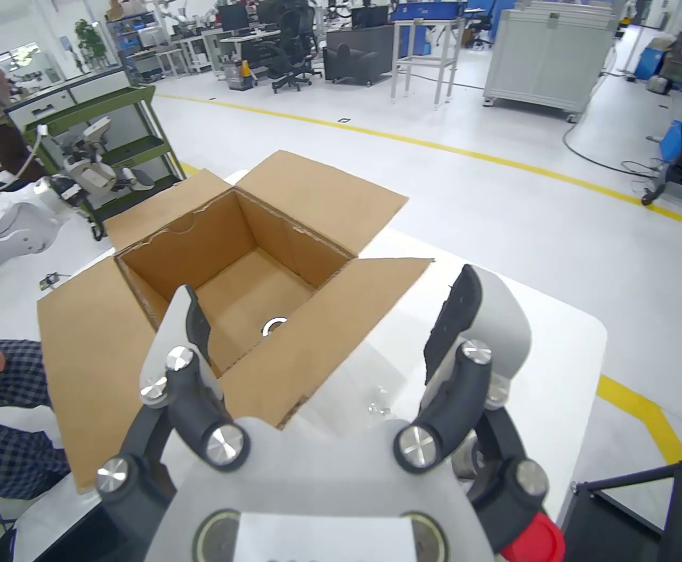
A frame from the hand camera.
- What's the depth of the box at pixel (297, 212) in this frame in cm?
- 39.8 cm
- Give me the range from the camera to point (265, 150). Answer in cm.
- 241.9 cm
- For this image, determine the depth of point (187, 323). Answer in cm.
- 9.4 cm
